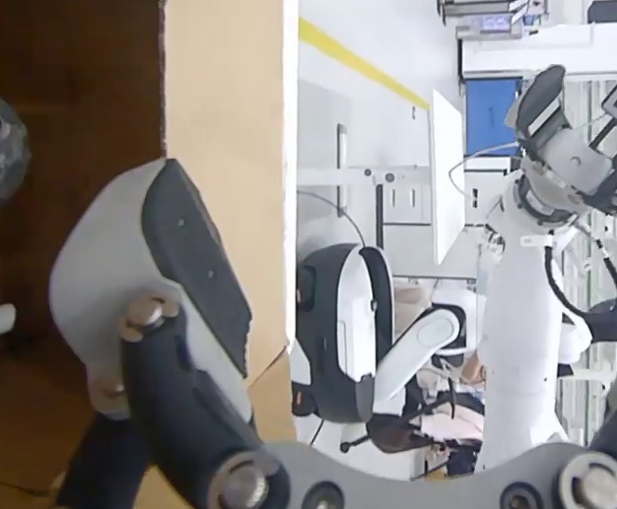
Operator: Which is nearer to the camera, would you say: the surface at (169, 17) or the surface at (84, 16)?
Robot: surface at (169, 17)
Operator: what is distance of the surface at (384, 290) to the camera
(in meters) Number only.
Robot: 2.17
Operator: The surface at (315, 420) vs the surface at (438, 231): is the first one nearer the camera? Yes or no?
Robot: No.
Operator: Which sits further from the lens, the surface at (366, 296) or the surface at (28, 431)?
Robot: surface at (366, 296)
